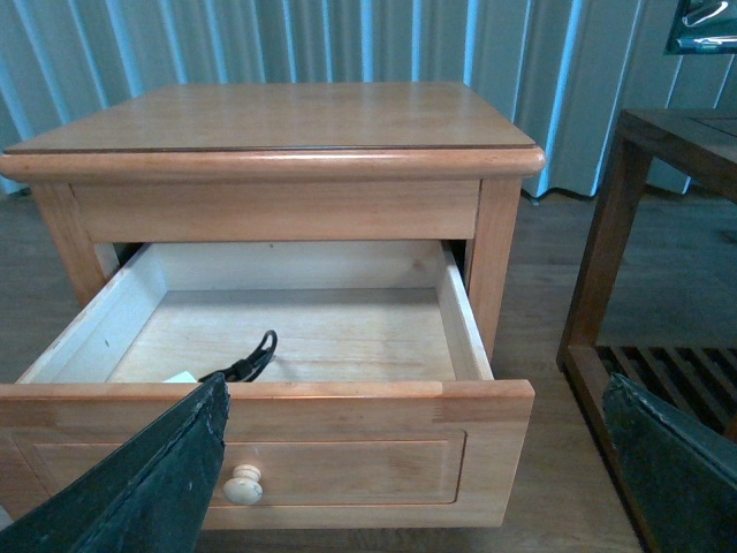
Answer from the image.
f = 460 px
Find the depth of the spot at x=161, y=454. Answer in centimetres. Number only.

7.1

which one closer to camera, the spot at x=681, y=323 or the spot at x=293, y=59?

spot at x=681, y=323

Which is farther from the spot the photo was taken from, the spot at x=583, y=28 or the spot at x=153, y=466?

spot at x=583, y=28

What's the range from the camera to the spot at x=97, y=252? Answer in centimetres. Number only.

45.0

